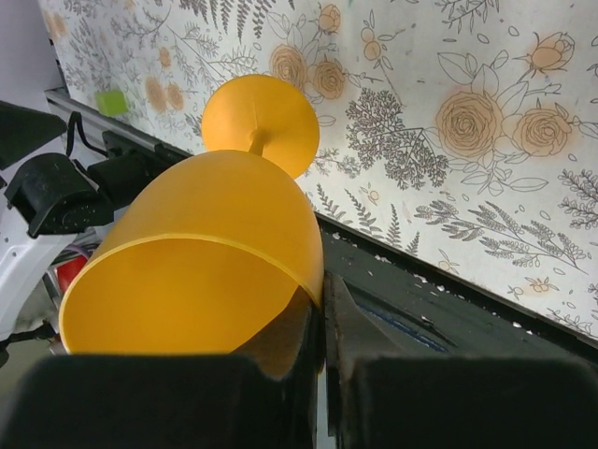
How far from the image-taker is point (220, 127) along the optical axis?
25.3 centimetres

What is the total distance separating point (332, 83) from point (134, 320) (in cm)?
21.4

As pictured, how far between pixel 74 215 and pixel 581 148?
47.4cm

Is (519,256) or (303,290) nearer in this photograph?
(303,290)

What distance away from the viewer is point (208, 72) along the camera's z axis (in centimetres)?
38.3

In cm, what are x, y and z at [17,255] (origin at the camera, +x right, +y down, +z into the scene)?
(-31.7, 3.5, 47.2)

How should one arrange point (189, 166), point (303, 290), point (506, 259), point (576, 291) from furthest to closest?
point (506, 259) → point (576, 291) → point (189, 166) → point (303, 290)

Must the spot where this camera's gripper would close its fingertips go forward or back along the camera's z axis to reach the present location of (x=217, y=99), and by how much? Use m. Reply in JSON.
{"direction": "forward", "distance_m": 0.099}

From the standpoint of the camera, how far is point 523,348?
10.54 inches

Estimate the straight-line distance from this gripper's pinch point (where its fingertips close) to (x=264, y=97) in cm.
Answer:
13.7

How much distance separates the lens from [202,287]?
0.562ft

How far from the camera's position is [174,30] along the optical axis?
392 mm

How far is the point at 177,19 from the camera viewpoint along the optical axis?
0.381 m

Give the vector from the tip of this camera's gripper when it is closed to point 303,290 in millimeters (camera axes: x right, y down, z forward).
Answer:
(-8, -1, -29)

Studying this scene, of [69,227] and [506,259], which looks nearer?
[506,259]

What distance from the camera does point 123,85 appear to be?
50.6 centimetres

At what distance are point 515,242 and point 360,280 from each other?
0.470 ft

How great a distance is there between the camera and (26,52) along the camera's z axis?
2.182 ft

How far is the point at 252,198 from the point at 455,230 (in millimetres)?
187

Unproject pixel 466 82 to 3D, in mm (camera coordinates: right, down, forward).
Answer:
(96, -81, 225)

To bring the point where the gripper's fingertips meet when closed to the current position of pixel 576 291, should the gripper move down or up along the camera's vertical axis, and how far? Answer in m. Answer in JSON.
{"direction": "down", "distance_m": 0.020}

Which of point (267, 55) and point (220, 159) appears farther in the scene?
point (267, 55)

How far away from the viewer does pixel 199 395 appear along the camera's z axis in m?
0.032

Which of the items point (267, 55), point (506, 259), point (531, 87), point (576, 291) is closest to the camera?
point (531, 87)

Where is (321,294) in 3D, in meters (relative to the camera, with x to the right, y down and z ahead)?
(0.007, 0.020, 0.118)

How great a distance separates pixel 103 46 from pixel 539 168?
1.647 ft

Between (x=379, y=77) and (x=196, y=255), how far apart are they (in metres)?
0.170
